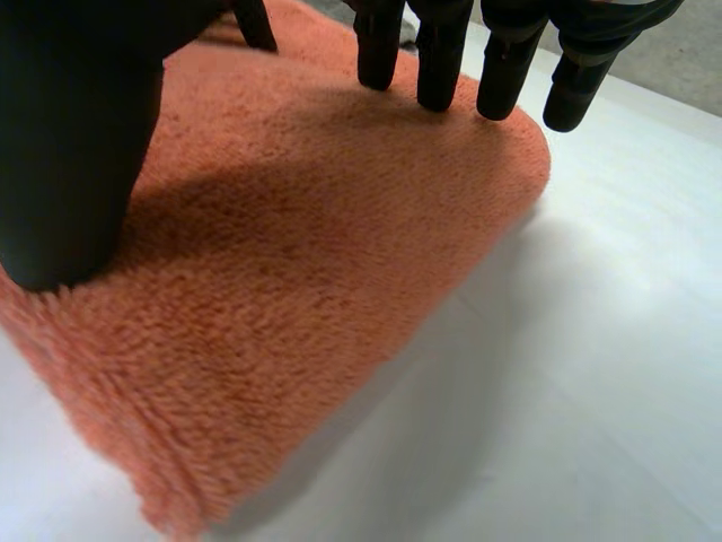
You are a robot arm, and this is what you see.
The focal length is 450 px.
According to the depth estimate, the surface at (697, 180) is 30.7 centimeters from the camera.
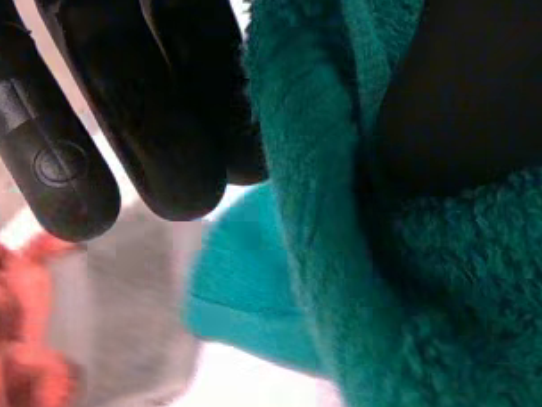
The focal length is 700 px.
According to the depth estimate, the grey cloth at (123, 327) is 34.2 centimeters from the camera.
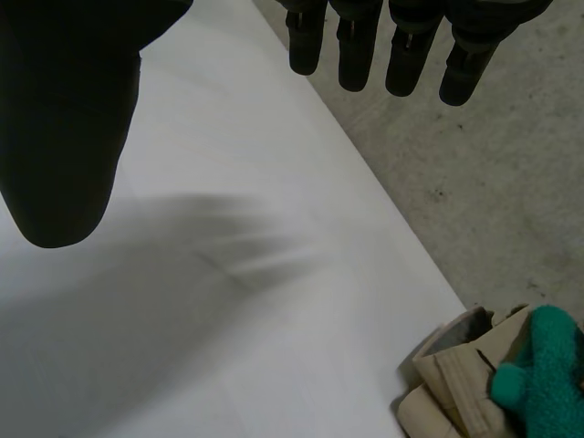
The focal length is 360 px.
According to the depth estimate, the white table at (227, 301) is 20.8 centimeters from the camera.
